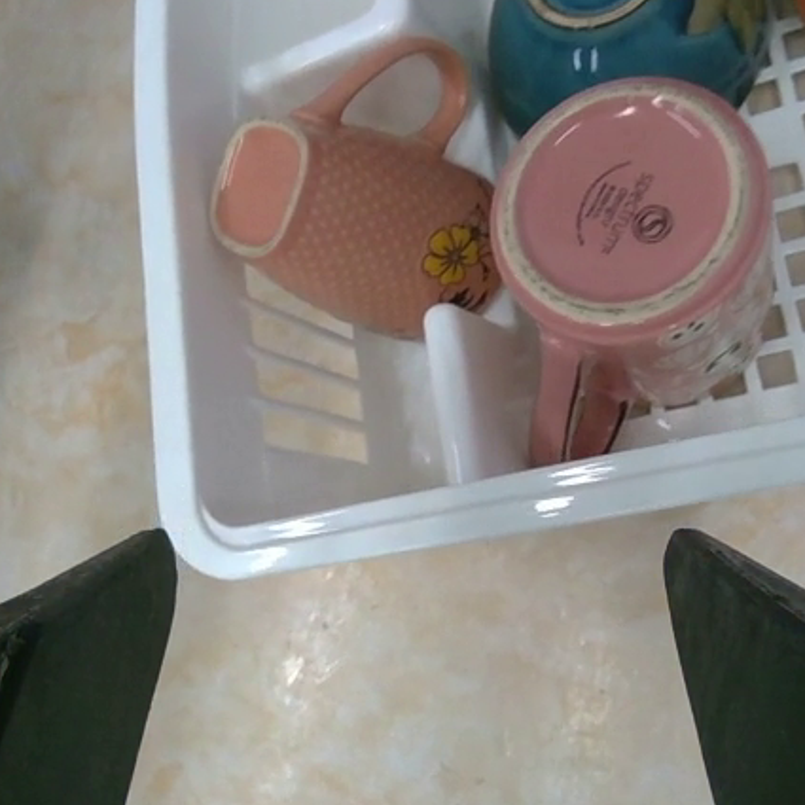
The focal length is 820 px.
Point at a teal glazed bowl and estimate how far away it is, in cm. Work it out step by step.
Pixel: (590, 27)
Endpoints: (489, 53), (766, 53)
Apparent span = 766 − 489 = 277 px
Real span ≈ 11.6 cm
Distance from the camera = focal length × real span / apparent span = 820 × 11.6 / 277 = 34.3 cm
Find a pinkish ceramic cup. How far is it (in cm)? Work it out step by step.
Pixel: (633, 216)
Endpoints: (507, 285), (770, 239)
Apparent span = √((770 − 507)² + (285 − 239)²) = 267 px
Real span ≈ 7.8 cm
Distance from the camera = focal length × real span / apparent span = 820 × 7.8 / 267 = 24.0 cm
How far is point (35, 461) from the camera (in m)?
0.490
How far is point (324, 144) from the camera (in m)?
0.280
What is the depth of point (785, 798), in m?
0.098
